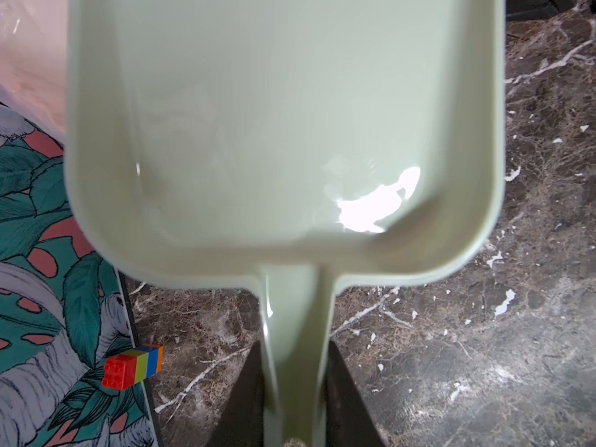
gripper translation to the dustpan (cm): left: 0, up: 7, forward: 3
the small toy brick relative offset (hand frame) (cm): left: 21, down: 26, forward: 18
